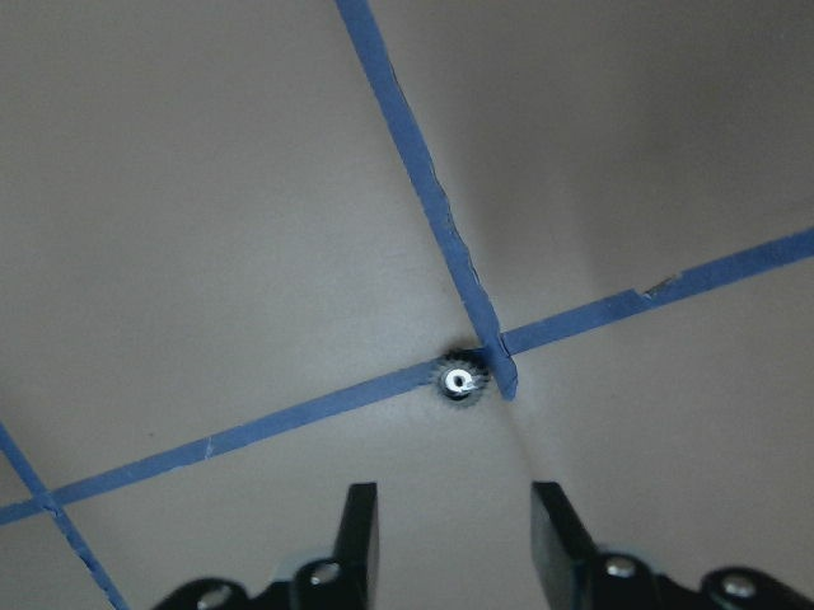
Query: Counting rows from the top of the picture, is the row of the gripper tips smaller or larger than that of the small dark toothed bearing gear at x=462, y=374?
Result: Larger.
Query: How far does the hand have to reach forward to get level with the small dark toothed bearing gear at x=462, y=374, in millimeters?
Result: About 78mm.
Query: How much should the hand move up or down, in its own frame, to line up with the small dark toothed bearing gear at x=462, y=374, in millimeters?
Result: 22mm up.
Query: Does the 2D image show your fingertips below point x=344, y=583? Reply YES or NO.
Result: NO.
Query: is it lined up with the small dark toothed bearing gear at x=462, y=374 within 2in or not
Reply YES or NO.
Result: YES.
